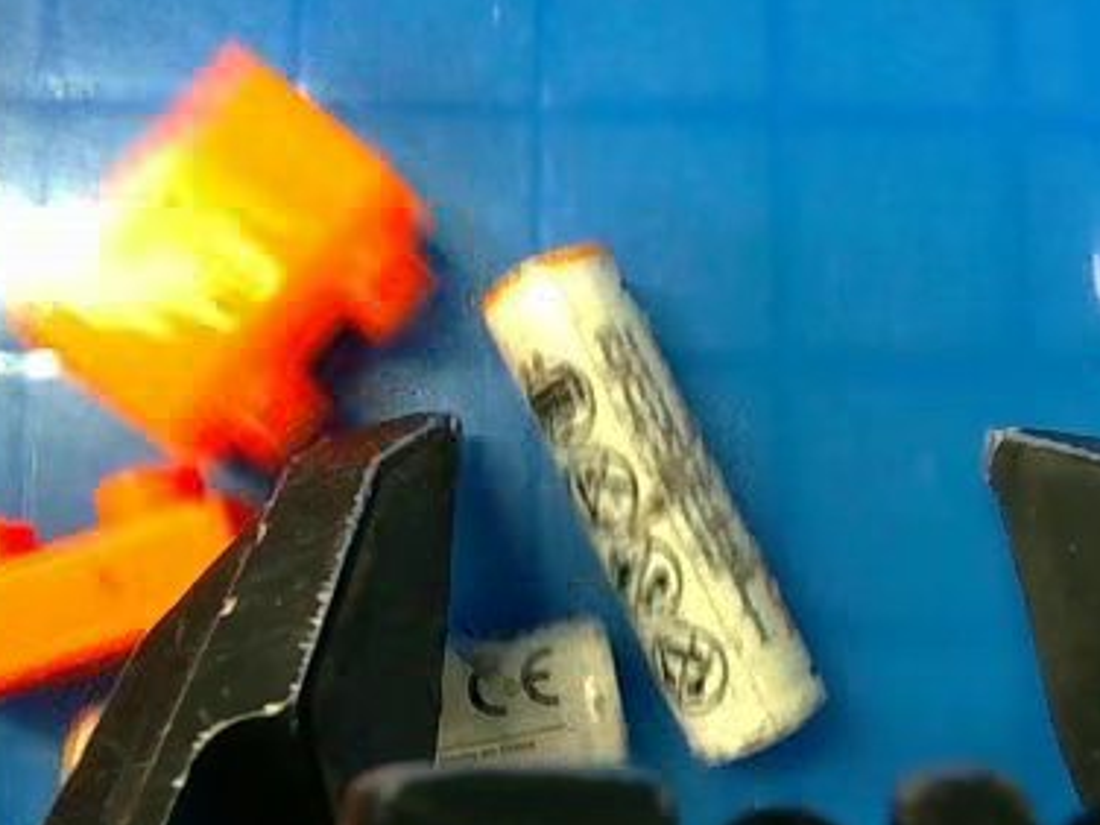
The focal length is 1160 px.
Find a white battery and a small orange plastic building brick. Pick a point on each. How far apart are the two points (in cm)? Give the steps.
White battery: at (724, 645), depth ≈ 10.0 cm
Small orange plastic building brick: at (7, 615), depth ≈ 9.0 cm
Gap across the image ≈ 5.7 cm
Depth gap = 10.0 - 9.0 = 1.0 cm
Straight-line distance = √(gap across the image² + depth gap²) = √(5.7² + 1.0²) = 5.8 cm
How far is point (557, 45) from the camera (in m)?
0.12
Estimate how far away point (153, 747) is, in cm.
6.4
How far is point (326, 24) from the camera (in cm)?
11.9
